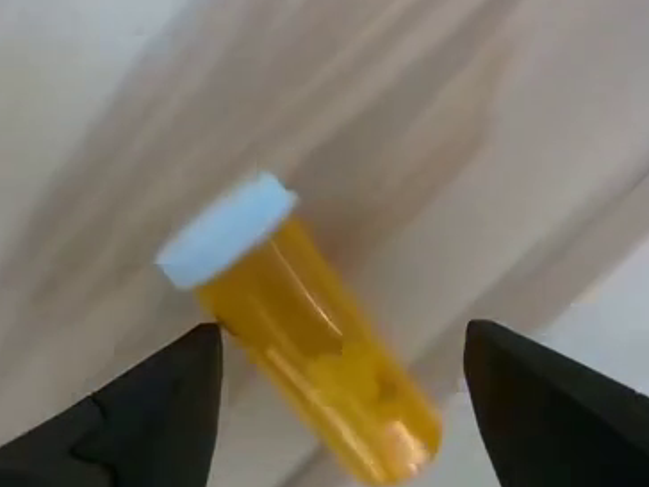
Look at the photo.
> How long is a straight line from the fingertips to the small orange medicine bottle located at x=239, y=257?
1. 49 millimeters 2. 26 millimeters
2
